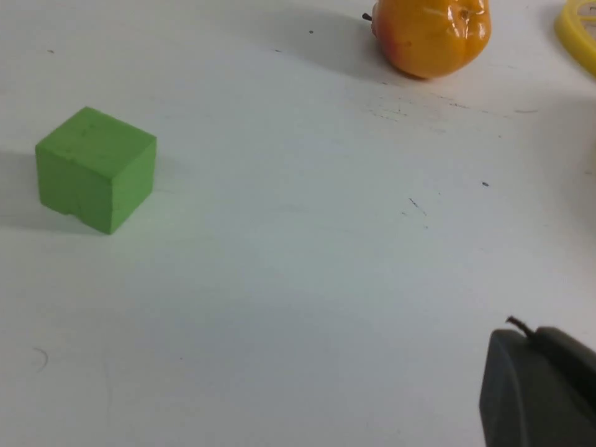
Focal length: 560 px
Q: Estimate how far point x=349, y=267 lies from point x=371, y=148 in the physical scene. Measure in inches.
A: 4.1
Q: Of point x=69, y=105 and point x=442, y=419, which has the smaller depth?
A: point x=442, y=419
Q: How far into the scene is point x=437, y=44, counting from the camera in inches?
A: 15.2
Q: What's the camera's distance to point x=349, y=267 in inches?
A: 10.9
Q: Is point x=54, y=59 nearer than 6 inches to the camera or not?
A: No
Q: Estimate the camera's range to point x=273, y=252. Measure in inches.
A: 10.7
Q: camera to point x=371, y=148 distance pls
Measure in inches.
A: 13.9
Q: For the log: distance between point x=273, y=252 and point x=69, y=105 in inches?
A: 5.6
